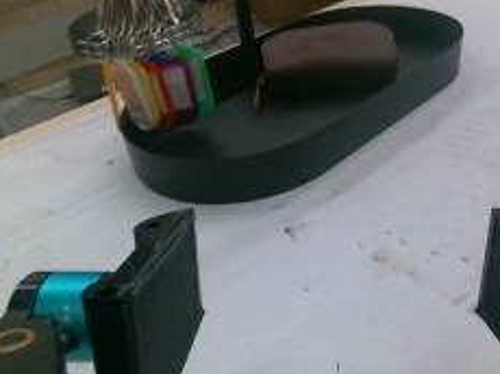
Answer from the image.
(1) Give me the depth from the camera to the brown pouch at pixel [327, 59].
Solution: 14.1 inches
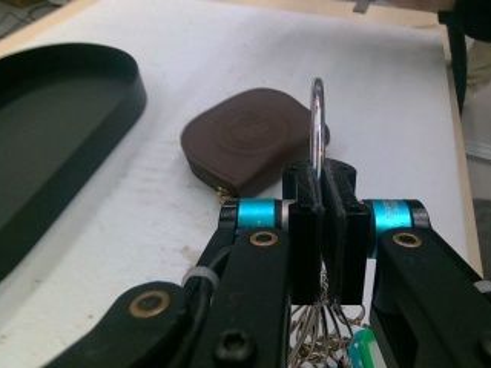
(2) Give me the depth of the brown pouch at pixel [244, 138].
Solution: 10.1 inches
